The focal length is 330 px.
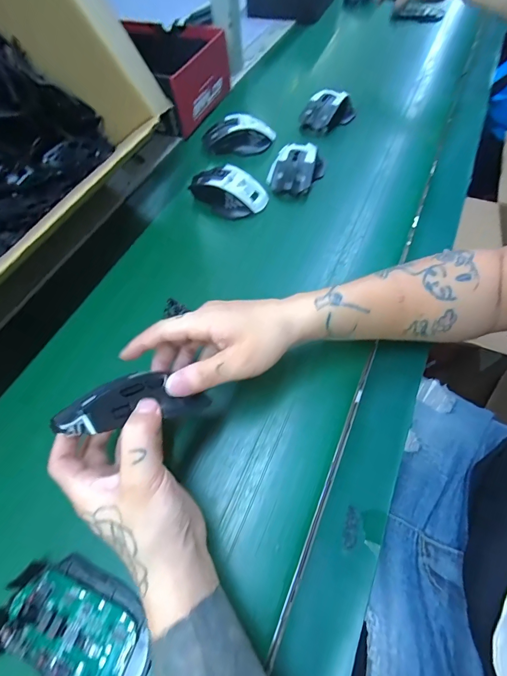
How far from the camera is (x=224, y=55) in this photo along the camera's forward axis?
1.956 feet

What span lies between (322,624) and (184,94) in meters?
0.684

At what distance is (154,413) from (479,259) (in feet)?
1.022

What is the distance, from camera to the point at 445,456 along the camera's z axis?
0.407 meters

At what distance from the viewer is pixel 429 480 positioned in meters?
0.402

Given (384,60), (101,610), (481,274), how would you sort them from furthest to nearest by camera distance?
(384,60) → (481,274) → (101,610)

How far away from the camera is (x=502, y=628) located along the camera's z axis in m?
0.225

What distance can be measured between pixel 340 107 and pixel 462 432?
542 millimetres

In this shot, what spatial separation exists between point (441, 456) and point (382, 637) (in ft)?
0.662

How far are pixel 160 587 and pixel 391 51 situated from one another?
1259mm

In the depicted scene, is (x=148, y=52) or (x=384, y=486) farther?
(x=148, y=52)

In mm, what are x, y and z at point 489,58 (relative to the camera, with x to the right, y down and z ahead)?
(509, -601, 713)

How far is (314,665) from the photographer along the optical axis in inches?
9.28

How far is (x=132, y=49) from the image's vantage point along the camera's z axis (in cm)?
47.1

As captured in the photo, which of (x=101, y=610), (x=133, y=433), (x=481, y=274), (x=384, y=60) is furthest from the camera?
(x=384, y=60)

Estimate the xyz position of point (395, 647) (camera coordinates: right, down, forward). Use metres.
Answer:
(0.143, 0.313, 0.335)

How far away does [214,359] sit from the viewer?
0.250m

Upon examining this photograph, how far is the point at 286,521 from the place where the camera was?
10.87 inches

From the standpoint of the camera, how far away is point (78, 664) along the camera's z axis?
0.759 ft

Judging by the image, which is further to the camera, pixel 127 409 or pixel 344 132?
pixel 344 132

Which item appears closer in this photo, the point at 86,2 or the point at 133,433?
the point at 133,433

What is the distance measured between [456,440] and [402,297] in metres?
0.236

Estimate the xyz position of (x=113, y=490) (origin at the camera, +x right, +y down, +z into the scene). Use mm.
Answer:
(-90, 98, 212)
